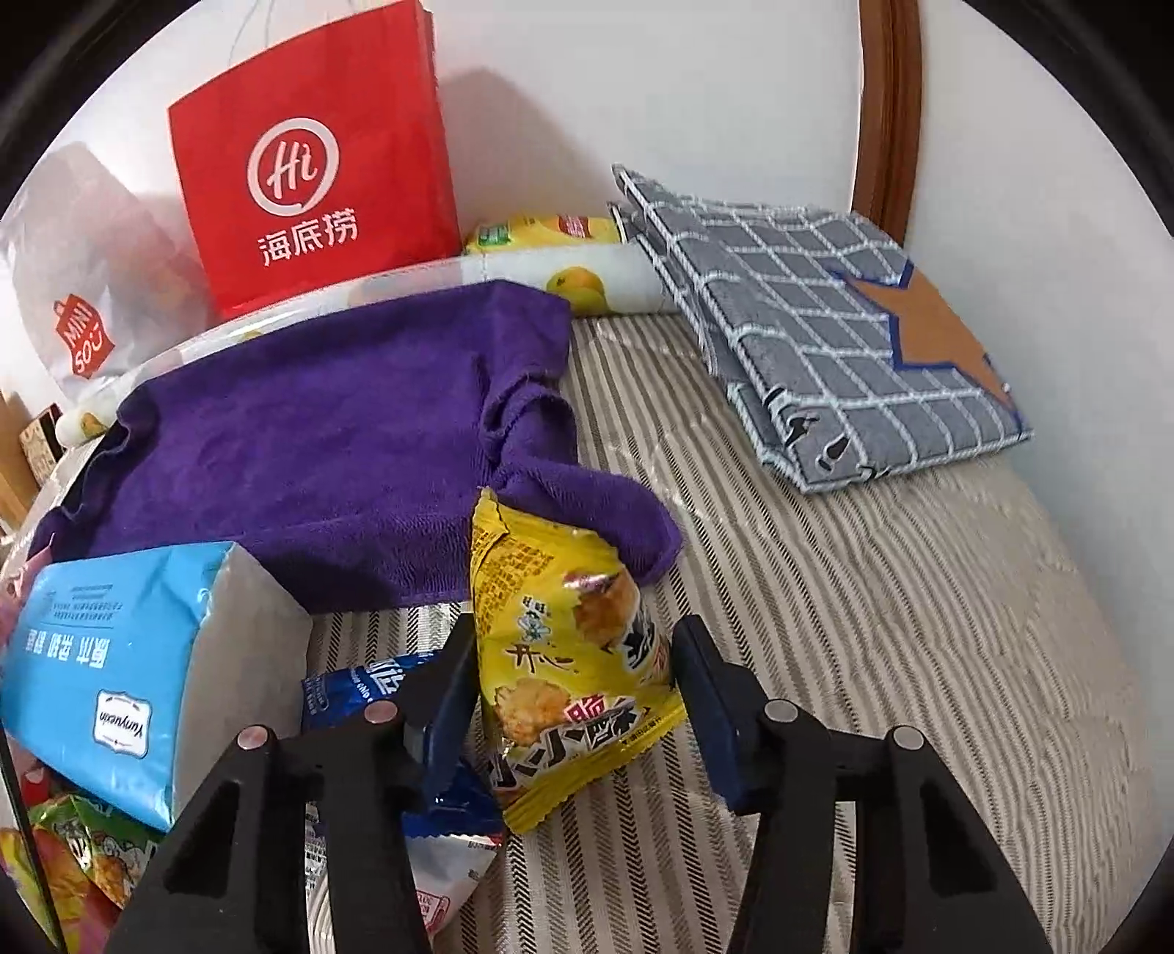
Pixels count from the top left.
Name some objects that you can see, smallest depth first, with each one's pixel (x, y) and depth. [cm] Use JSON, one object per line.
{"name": "white plastic bag", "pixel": [446, 869], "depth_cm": 8.4}
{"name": "blue snack bag", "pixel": [467, 806], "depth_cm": 9.4}
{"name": "purple towel", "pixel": [351, 453], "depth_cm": 20.1}
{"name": "gray plaid folded cloth", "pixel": [841, 364], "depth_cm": 21.1}
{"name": "yellow plastic package", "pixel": [519, 232], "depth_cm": 32.9}

